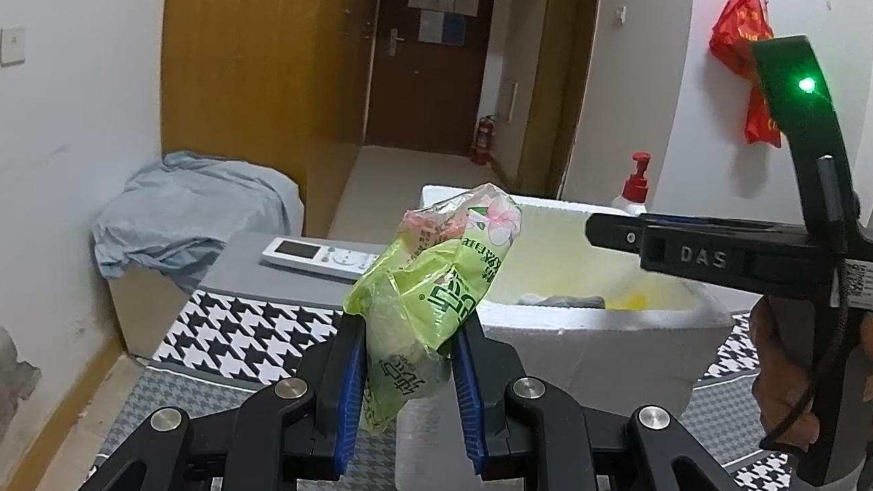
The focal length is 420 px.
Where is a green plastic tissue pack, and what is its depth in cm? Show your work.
Pixel: (447, 250)
Edge pixels: (363, 275), (461, 322)
Apparent size = sqrt((461 - 363)^2 + (322 - 275)^2) = 109 px
True size: about 2.8 cm
Depth = focal length * true size / apparent size = 420 * 2.8 / 109 = 10.8 cm
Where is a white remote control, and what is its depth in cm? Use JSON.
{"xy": [338, 262], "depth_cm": 48.1}
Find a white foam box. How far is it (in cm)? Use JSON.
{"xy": [621, 357], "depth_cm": 17.4}
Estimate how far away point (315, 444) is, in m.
0.068
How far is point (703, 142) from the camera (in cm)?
128.6
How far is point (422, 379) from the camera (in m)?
0.098
